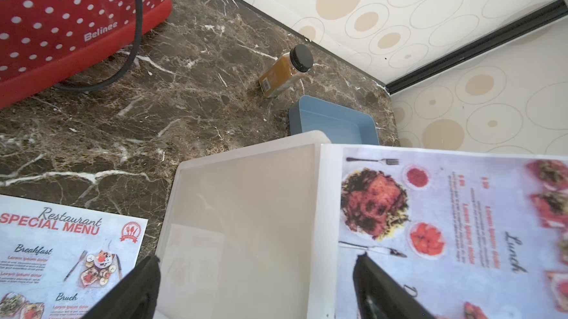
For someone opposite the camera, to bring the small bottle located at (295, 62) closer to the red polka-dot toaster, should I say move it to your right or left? right
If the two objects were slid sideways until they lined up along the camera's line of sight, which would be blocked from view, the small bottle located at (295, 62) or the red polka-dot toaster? the small bottle
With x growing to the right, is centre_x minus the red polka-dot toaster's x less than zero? no
